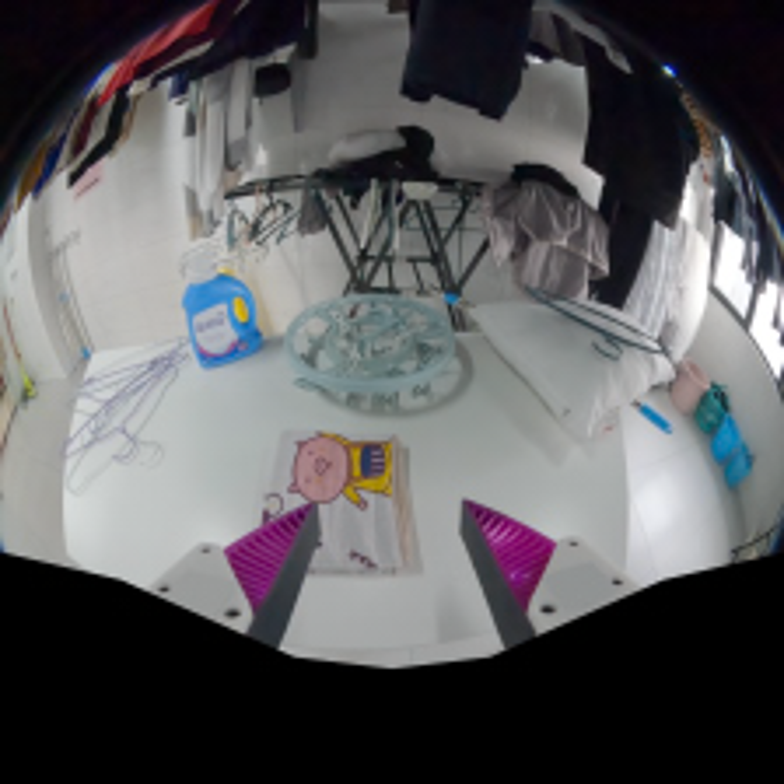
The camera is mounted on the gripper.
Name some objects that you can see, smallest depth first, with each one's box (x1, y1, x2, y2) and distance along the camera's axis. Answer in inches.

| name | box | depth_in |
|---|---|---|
| white pillow | [472, 301, 676, 441] | 18.6 |
| blue detergent bottle | [182, 245, 262, 368] | 19.7 |
| black pants | [592, 186, 654, 308] | 34.3 |
| gray cloth | [483, 182, 609, 298] | 35.0 |
| white pillow | [329, 130, 406, 164] | 35.7 |
| black clothing | [511, 164, 581, 200] | 36.6 |
| black clothing | [315, 126, 438, 210] | 37.1 |
| gray cloth | [298, 186, 326, 234] | 43.5 |
| black drying rack | [224, 172, 490, 329] | 56.8 |

